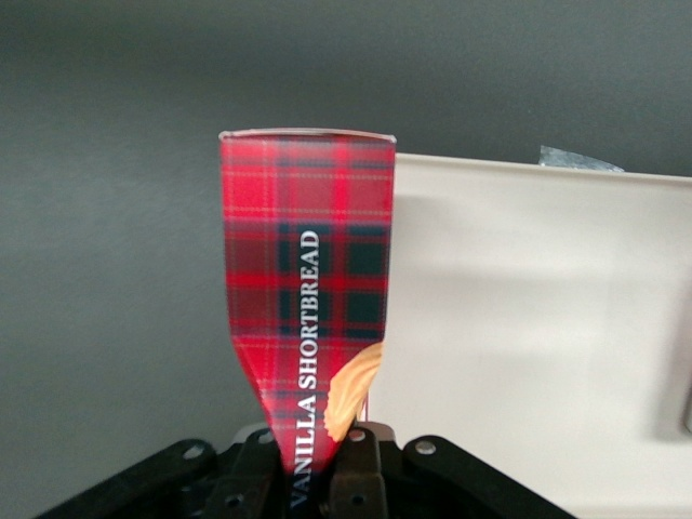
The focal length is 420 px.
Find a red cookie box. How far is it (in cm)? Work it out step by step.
Location: (306, 314)
Endpoints: (229, 324), (384, 324)
Size in the image = 384 − 229 = 155 px
True size ≈ 3.9 cm
Distance from the camera = focal length × true size ÷ size in the image = 420 × 3.9 ÷ 155 = 10.6 cm
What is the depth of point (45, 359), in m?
0.28
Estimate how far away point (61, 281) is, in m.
0.28
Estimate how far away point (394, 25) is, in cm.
28.7
